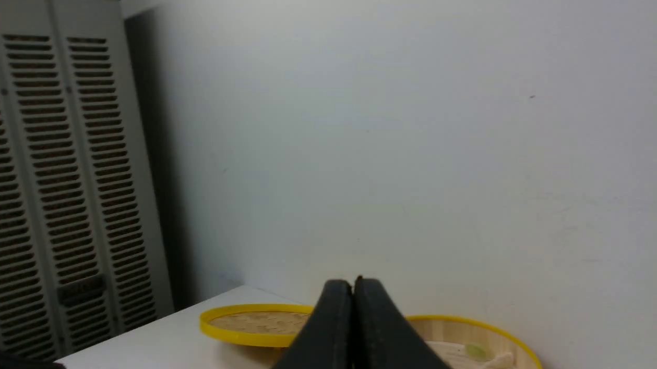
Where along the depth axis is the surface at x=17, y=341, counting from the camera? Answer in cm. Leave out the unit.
95.2
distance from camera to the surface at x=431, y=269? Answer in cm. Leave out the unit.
73.2
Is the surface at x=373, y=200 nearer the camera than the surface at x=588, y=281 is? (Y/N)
N
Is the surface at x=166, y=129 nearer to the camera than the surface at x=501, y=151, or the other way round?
surface at x=501, y=151
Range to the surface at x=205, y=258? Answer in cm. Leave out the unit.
116.7
